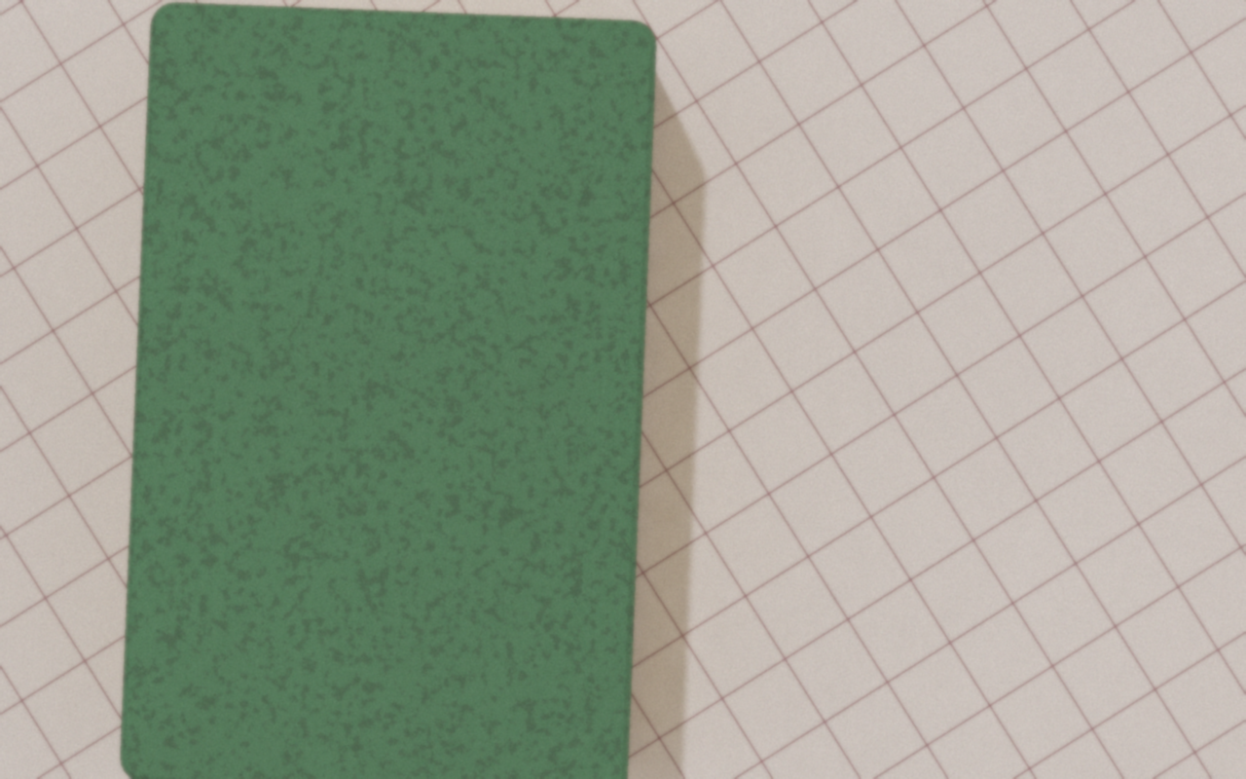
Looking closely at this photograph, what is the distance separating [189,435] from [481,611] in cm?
4.9

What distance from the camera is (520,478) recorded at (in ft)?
1.630

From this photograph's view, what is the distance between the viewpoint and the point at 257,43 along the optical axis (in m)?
0.498

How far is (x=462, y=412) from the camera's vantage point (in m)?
0.497

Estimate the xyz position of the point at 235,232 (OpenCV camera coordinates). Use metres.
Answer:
(-0.056, -0.023, 0.497)

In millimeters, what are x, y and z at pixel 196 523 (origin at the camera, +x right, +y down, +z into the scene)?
(-62, 19, 497)

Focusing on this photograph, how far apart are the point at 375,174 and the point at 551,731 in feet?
0.276

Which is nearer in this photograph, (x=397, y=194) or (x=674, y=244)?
(x=397, y=194)

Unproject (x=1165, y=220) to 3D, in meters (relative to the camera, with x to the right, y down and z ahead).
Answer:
(0.085, -0.026, 0.538)

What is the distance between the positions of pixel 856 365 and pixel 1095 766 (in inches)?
2.86

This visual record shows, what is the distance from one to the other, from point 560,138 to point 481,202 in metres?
0.015

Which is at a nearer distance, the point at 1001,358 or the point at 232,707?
the point at 232,707

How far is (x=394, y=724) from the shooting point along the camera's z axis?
0.496m

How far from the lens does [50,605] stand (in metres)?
0.537

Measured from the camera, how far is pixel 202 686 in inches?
19.55

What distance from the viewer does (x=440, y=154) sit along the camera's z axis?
497 mm

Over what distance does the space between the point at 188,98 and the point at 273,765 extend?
3.82 inches

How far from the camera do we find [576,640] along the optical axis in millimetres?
497

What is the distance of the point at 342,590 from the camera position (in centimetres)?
49.7

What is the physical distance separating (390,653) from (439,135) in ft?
0.246
